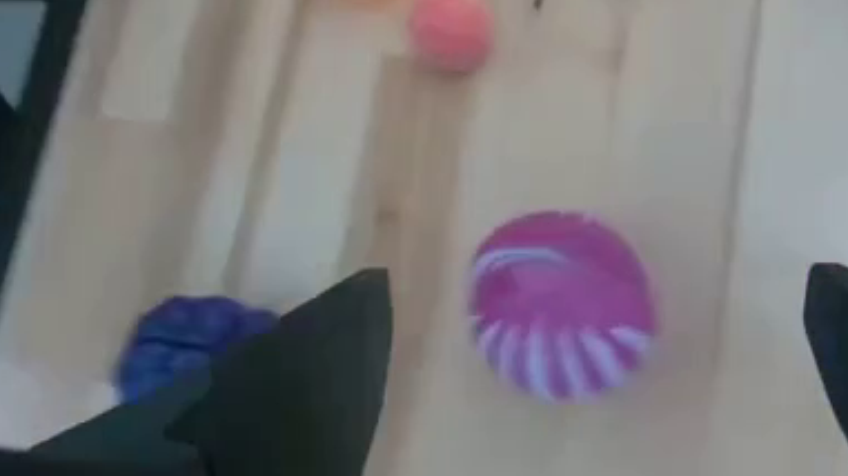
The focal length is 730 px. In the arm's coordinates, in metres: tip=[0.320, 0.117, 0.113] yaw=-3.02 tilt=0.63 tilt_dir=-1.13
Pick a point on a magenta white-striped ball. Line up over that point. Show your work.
Magenta white-striped ball: pixel (564, 305)
Going straight down, the gripper lands at: (646, 315)
Offset right in the picture ≈ -0.021 m
Offset up in the picture ≈ 0.002 m
Picture right, in the arm's axes = (cos(yaw), sin(yaw)) = (cos(-3.02), sin(-3.02)) = (-0.993, -0.121)
Picture up, in the arm's axes = (-sin(yaw), cos(yaw)) = (0.121, -0.993)
Move = offset right × picture right + offset up × picture up = -0.021 × (-0.993, -0.121) + 0.002 × (0.121, -0.993) = (0.021, 0.001) m
Goal = tip + move = (0.320, 0.117) + (0.021, 0.001) = (0.341, 0.118) m
Length of the move = √(0.021² + 0.001²) = 0.021 m
Lined up already (within 0.02 m)? 0.021 ≥ 0.02, so no
